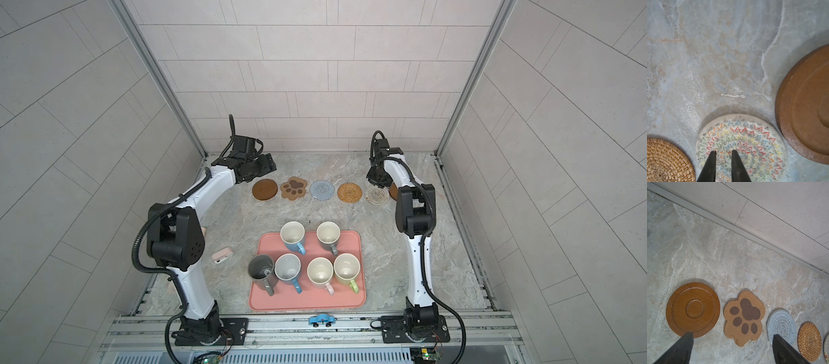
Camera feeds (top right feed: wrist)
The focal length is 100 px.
1. Let me know whether the zigzag-patterned round coaster at (x=742, y=145) is farther from the camera than 9.3 centimeters. (yes/no)
yes
2. Could you estimate how far the spot at pixel (x=791, y=143) is from the camera? Give it in centimeters.
Maybe 11.6 centimeters.
3. distance the zigzag-patterned round coaster at (x=742, y=145) and the spot at pixel (x=782, y=34)
Give it in centimeters.
Somewhere around 11.2 centimeters.
4. how far the spot at pixel (x=718, y=51) from the spot at pixel (x=791, y=143)
Give it in centimeters.
It comes to 11.7 centimeters.
5. Find the depth of the spot at pixel (x=647, y=24). Give it in centimeters.
About 10.3 centimeters from the camera.
6. Along the viewing direction, how far away is the spot at pixel (x=796, y=61)? Give it in centimeters.
About 11.0 centimeters.
7. what is distance of the spot at pixel (x=655, y=63) to the camera
Give it in centimeters.
The camera is 10.9 centimeters from the spot at pixel (x=655, y=63).
